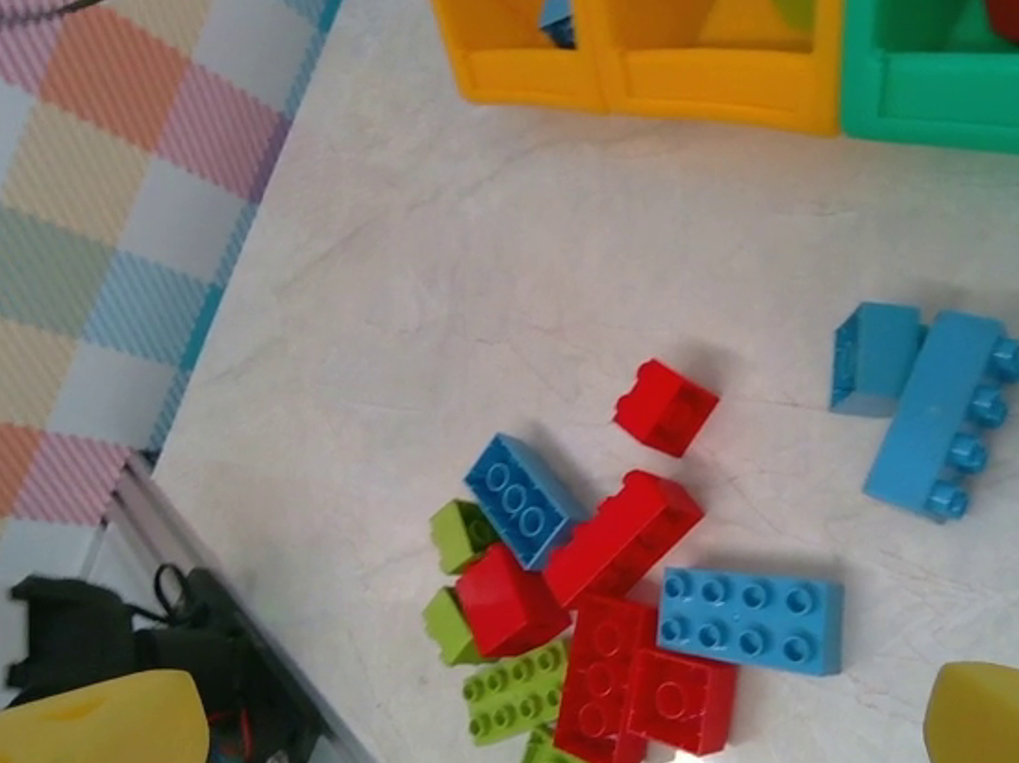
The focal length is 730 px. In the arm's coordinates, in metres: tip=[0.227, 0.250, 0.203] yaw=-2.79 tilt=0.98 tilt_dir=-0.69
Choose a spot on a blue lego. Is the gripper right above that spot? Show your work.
Blue lego: pixel (730, 617)
Going straight down, the gripper lands at: (916, 687)
Error right in the picture ≈ -0.055 m
Error up in the picture ≈ 0.025 m
Picture right, in the arm's axes = (cos(yaw), sin(yaw)) = (cos(-2.79), sin(-2.79)) = (-0.939, -0.344)
Picture up, in the arm's axes = (-sin(yaw), cos(yaw)) = (0.344, -0.939)
Move = error right × picture right + error up × picture up = -0.055 × (-0.939, -0.344) + 0.025 × (0.344, -0.939) = (0.060, -0.005) m
Target = tip + move = (0.227, 0.250) + (0.060, -0.005) = (0.287, 0.245) m
Distance to move = √(0.060² + (-0.005)²) = 0.060 m
Lined up (within 0.02 m)? 0.060 ≥ 0.02, so no
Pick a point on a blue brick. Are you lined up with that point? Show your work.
Blue brick: pixel (525, 500)
Going straight down, the gripper lands at: (916, 687)
Error right in the picture ≈ -0.148 m
Error up in the picture ≈ 0.083 m
Picture right, in the arm's axes = (cos(yaw), sin(yaw)) = (cos(-2.79), sin(-2.79)) = (-0.939, -0.344)
Picture up, in the arm's axes = (-sin(yaw), cos(yaw)) = (0.344, -0.939)
Move = error right × picture right + error up × picture up = -0.148 × (-0.939, -0.344) + 0.083 × (0.344, -0.939) = (0.168, -0.027) m
Target = tip + move = (0.227, 0.250) + (0.168, -0.027) = (0.395, 0.223) m
Distance to move = √(0.168² + (-0.027)²) = 0.170 m
Lined up (within 0.02 m)? 0.170 ≥ 0.02, so no
